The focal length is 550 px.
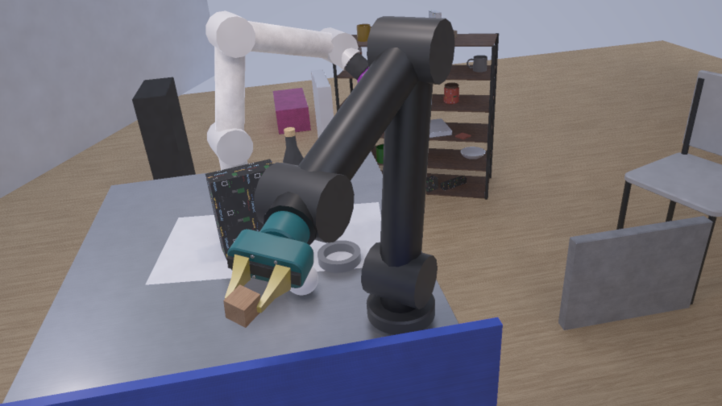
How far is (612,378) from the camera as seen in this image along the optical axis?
2033 millimetres

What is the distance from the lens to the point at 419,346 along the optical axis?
903 millimetres

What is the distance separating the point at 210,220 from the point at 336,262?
0.468 m

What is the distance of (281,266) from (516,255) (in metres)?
2.207

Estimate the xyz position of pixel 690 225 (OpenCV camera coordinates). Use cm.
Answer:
(126.5, 8.5, 212.5)

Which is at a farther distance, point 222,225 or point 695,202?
point 695,202

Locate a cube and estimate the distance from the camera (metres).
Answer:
[242, 305], 0.687 metres

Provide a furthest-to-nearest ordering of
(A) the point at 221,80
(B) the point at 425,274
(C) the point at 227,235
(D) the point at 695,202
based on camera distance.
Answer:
(D) the point at 695,202 > (A) the point at 221,80 > (C) the point at 227,235 > (B) the point at 425,274

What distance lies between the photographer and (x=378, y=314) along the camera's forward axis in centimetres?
112.2

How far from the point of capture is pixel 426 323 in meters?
1.119

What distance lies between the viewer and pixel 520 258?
273.0 centimetres

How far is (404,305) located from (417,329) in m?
0.055

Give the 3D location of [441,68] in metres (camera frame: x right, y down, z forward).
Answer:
(0.138, -0.231, 0.955)

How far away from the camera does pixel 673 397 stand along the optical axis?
1939mm

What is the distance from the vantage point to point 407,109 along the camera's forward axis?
3.179 feet

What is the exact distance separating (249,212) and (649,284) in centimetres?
170.2

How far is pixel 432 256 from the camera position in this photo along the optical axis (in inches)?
43.26

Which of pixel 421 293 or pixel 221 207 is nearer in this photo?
pixel 421 293
